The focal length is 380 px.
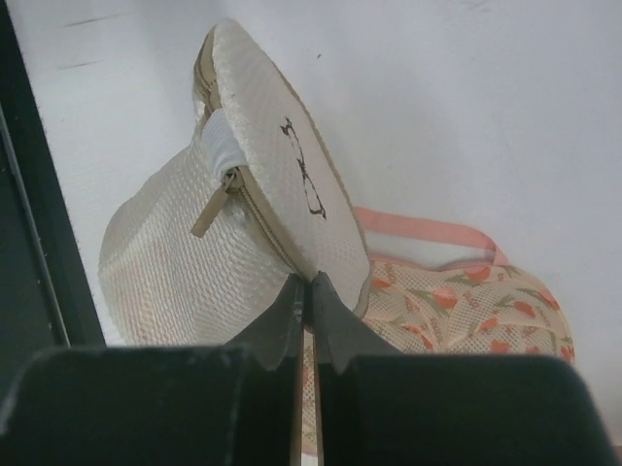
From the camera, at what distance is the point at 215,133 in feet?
0.46

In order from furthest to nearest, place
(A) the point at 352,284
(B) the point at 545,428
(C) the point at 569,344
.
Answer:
(C) the point at 569,344 > (A) the point at 352,284 > (B) the point at 545,428

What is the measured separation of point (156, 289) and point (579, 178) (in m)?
0.45

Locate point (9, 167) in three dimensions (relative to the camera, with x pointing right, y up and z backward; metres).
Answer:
(-0.268, 0.063, -0.332)

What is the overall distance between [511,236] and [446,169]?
10.0 cm

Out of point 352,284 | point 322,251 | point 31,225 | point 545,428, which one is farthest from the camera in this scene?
point 31,225

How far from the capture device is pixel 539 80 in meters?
0.43

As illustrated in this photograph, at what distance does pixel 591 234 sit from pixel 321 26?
37.2 centimetres

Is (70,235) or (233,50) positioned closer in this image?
(233,50)

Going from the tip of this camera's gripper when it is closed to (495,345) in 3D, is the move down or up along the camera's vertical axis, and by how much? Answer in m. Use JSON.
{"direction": "down", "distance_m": 0.079}

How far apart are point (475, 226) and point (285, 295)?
1.097 feet

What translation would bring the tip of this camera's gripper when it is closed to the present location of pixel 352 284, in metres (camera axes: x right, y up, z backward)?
(0.019, -0.003, -0.020)

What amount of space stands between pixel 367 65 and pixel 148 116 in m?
0.23

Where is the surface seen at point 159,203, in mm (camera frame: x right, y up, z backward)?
(-78, 18, -193)

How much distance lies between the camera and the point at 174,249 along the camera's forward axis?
18.8 cm

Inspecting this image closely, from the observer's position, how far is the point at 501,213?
0.40 metres

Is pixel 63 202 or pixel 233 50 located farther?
pixel 63 202

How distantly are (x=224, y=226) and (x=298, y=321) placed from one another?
8.0 cm

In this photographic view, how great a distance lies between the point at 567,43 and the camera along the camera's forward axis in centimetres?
44.0

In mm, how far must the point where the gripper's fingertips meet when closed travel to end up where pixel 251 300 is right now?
29

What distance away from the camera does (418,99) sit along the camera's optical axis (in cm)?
40.1

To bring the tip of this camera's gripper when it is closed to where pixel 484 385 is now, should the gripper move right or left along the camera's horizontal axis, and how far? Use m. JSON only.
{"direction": "right", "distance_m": 0.016}

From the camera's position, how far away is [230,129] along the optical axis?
0.444 feet

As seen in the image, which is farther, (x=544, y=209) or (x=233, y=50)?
(x=544, y=209)

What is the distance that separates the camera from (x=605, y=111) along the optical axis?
1.438ft

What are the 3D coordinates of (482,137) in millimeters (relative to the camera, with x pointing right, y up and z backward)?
(185, 109, -408)

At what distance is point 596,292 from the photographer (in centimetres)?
41.1
